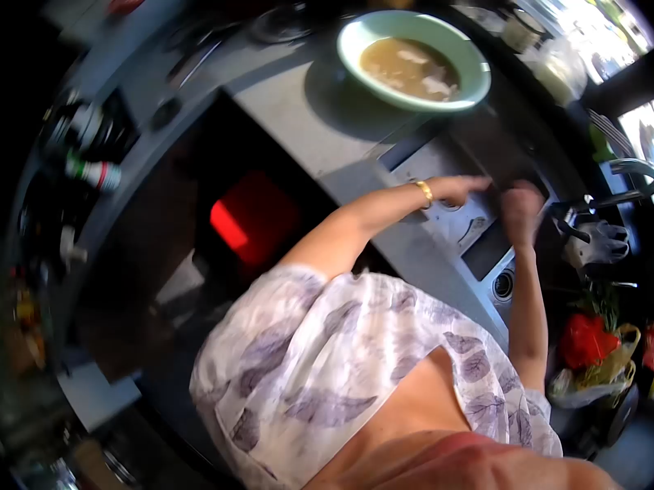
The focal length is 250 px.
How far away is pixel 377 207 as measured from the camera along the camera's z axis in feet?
1.183

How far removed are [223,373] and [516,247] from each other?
478mm

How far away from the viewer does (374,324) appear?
218mm

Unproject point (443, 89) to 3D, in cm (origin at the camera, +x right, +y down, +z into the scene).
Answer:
(27.7, -38.5, 48.4)

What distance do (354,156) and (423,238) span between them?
0.232 meters

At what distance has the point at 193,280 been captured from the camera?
1351 millimetres

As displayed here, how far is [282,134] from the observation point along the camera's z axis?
1.806 ft

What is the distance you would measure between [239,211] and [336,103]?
0.612 meters

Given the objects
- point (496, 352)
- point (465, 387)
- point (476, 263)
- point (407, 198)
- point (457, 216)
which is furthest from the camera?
point (457, 216)

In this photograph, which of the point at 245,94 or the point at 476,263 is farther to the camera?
the point at 476,263

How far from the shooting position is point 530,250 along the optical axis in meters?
0.346

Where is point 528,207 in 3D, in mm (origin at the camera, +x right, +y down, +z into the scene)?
(364, -76, 348)

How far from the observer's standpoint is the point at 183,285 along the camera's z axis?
134.1 centimetres

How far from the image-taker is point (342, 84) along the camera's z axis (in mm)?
550

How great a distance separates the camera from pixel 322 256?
0.938 feet

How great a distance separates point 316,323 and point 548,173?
745 mm

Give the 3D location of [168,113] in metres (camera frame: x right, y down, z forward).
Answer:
(-0.475, -0.402, 0.574)

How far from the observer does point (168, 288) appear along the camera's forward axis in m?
1.330

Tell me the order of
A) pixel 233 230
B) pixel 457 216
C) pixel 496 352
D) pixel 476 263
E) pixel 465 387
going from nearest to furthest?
1. pixel 465 387
2. pixel 496 352
3. pixel 476 263
4. pixel 457 216
5. pixel 233 230

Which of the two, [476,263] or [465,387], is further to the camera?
[476,263]

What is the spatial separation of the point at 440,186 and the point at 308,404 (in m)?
0.403

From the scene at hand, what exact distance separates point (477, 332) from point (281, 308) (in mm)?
241

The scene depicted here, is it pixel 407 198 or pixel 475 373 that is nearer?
pixel 475 373
